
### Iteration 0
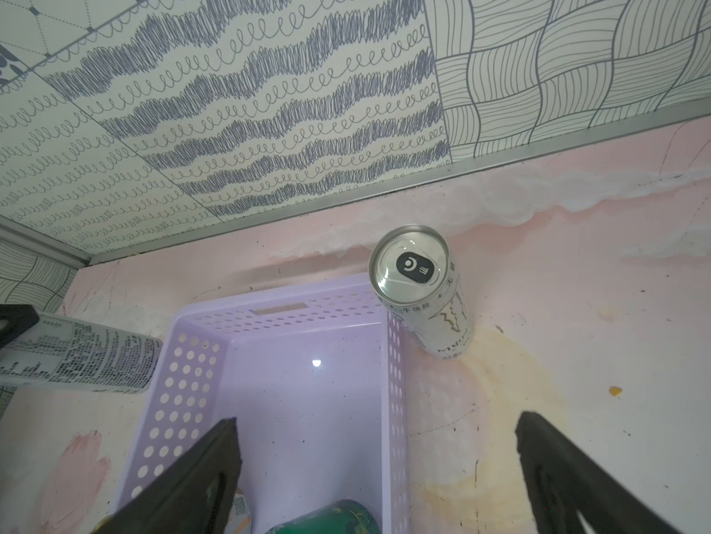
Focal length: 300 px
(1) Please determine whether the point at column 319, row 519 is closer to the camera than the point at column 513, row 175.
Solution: Yes
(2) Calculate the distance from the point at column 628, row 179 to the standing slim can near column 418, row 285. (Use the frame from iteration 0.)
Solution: Approximately 11.2 inches
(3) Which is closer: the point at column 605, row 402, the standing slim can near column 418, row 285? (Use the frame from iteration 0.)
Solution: The standing slim can near column 418, row 285

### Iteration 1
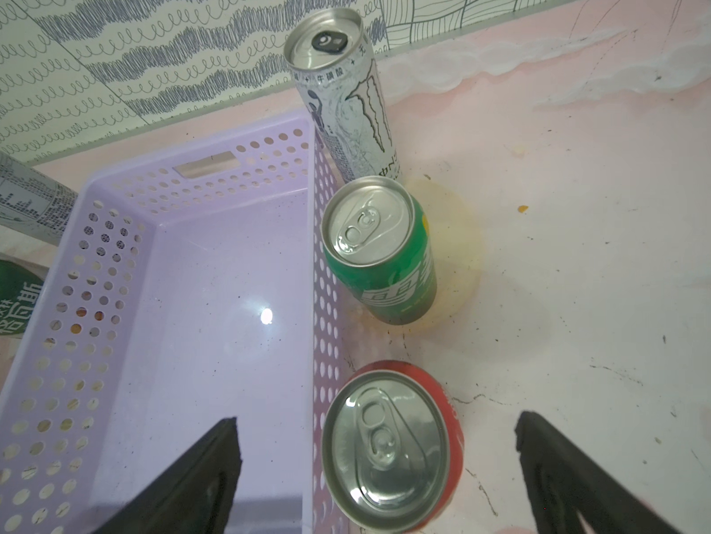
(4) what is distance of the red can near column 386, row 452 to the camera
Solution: Approximately 4.8 inches
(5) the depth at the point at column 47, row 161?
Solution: Approximately 21.8 inches
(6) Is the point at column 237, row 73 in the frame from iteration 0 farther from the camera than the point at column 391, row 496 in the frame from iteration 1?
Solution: Yes
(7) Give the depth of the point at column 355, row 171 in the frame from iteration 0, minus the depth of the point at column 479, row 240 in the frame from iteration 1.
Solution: 6.9 inches
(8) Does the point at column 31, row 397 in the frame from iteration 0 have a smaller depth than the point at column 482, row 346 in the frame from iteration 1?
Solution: No
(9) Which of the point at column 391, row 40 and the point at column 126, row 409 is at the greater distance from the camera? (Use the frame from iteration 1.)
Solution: The point at column 391, row 40
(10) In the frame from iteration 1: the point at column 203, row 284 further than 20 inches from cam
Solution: No
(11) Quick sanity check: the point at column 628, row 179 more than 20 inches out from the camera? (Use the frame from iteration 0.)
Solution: No
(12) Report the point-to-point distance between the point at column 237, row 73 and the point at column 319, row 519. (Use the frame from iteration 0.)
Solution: Approximately 15.3 inches
